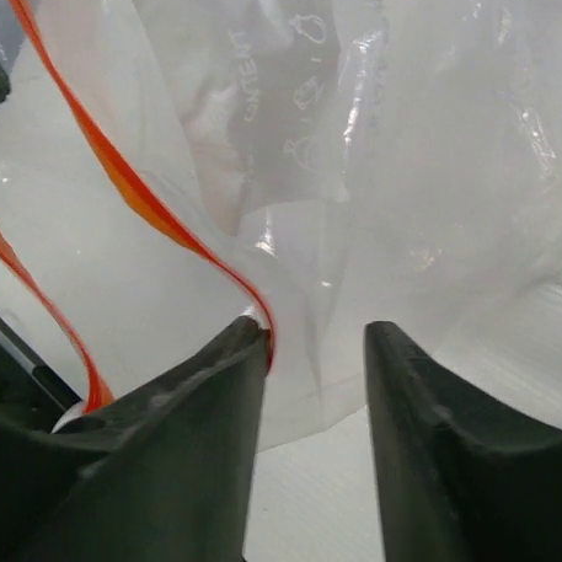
- Report fingertip-to-bag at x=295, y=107 range. Report lengths in cm.
- 25.3cm
